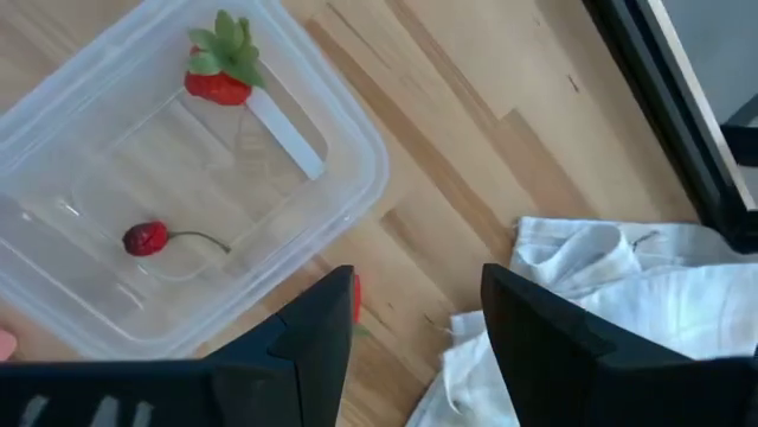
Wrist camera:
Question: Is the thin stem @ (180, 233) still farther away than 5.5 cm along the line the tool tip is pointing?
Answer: yep

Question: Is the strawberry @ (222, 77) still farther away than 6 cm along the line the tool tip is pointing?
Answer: yep

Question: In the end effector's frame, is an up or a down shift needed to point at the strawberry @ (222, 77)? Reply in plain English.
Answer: For pointing at the strawberry @ (222, 77), the required vertical shift in gripper coordinates is up.

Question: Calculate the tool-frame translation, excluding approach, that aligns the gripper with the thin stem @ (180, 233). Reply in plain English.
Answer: To line the gripper up with the thin stem @ (180, 233) in its own frame, it should move 12.7 cm left and 3.0 cm down.

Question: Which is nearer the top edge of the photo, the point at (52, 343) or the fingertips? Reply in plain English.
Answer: The fingertips are nearer the top of the photo than the point at (52, 343).

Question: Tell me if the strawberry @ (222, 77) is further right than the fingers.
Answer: nope

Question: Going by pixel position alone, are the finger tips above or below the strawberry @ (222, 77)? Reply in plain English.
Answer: In the photo, the finger tips are below the strawberry @ (222, 77).

